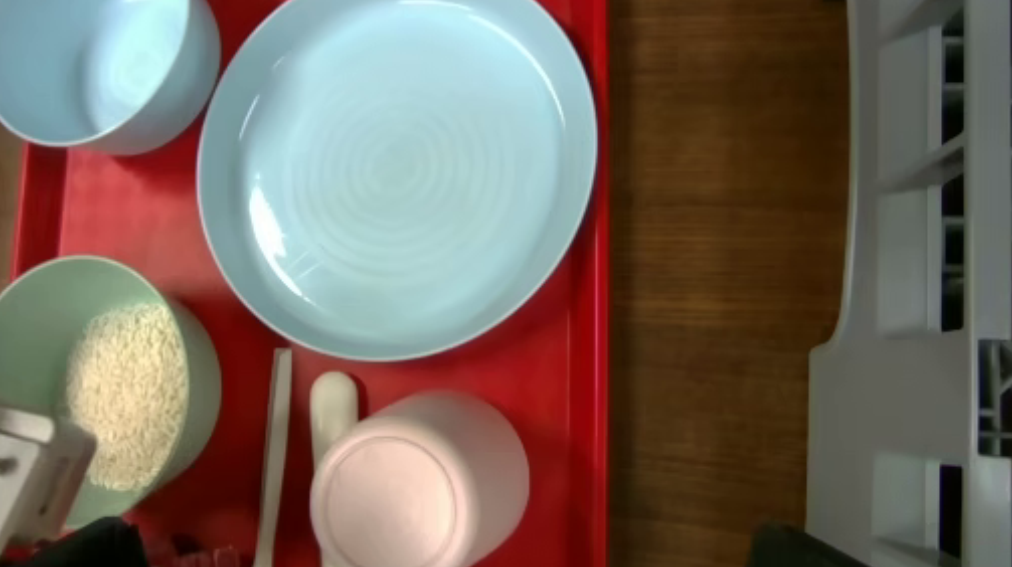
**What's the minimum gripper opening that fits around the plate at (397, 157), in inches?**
My estimate is 7.3 in.

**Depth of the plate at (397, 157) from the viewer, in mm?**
Looks like 309 mm.

